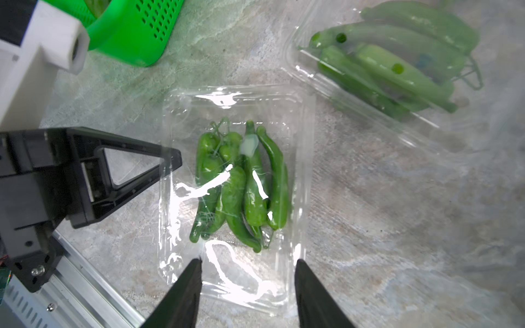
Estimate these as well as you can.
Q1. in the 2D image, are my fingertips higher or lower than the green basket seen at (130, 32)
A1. lower

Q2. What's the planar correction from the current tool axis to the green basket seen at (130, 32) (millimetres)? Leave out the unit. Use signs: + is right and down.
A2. [-124, -116]

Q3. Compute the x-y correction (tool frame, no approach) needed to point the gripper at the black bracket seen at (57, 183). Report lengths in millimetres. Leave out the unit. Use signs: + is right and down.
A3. [-122, -26]

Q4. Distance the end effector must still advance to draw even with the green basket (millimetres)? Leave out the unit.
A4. 158

